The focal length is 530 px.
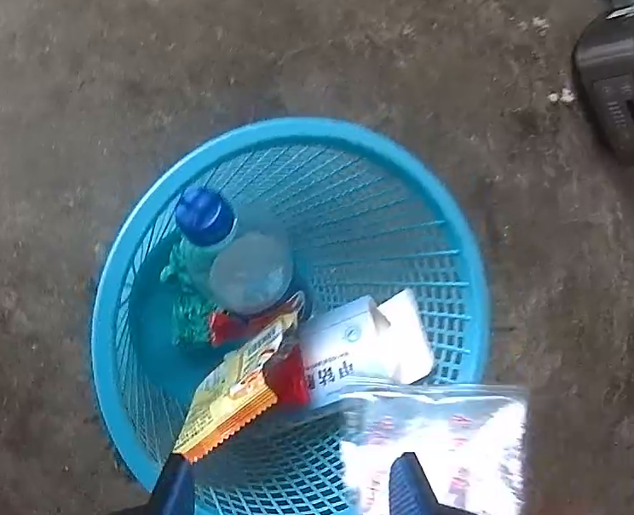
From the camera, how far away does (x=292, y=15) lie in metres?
0.518

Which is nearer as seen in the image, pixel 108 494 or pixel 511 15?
pixel 108 494

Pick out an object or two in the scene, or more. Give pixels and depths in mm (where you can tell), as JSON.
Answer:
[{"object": "plastic bottle", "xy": [238, 270], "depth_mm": 347}, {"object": "yellow snack wrapper", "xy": [238, 397]}, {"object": "blue mesh basket", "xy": [394, 247]}, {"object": "white carton", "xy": [370, 351]}]

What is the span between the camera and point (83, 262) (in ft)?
1.401

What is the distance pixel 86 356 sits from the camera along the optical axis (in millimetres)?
425

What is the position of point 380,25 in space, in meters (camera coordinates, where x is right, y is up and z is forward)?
(0.076, 0.273, 0.567)

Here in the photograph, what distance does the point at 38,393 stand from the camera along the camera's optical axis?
40.4cm

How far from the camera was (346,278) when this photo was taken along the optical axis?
1.436 ft

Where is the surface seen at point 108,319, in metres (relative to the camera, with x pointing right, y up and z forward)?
(-0.100, -0.028, 0.237)

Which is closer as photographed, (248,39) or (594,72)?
(248,39)

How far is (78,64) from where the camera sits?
424 mm

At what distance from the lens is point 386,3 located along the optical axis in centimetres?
57.3

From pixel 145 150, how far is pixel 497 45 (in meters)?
0.490

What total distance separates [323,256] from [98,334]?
0.238 metres

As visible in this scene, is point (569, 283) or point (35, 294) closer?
point (35, 294)

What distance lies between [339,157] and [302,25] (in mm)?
273

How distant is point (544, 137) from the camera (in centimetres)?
68.9

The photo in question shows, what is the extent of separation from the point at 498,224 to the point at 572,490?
47.8 cm
